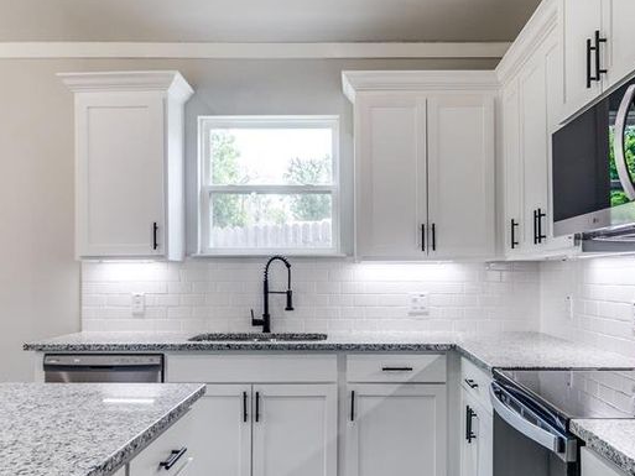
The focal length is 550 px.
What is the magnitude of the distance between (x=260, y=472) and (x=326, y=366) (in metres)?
0.65

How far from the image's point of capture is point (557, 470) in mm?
1355

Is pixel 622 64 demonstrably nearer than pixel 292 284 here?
Yes

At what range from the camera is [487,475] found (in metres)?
2.12

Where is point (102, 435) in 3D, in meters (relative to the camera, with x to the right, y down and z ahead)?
(-0.46, 0.43, 1.20)

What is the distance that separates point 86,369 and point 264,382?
921 millimetres

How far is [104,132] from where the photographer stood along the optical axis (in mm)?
3282

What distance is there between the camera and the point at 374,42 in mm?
3486

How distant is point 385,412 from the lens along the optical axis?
2.79 meters

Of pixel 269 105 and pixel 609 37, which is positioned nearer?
pixel 609 37

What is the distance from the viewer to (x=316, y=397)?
111 inches

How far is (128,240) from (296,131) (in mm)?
1228

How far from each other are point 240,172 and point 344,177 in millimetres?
673

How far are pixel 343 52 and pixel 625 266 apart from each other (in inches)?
84.4

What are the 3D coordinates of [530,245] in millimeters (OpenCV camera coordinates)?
(1029, 37, 2550)

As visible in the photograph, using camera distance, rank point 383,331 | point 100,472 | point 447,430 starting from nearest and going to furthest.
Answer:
point 100,472 < point 447,430 < point 383,331

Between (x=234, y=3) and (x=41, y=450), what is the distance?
8.75 ft

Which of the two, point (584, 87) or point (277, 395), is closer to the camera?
point (584, 87)

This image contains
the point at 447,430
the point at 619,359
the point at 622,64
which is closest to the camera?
the point at 622,64

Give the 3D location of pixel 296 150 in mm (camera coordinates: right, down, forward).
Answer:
(-122, -559, 3590)

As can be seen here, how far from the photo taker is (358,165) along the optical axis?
3120 millimetres

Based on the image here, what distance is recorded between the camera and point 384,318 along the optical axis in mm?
3389

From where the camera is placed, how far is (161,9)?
3254 mm
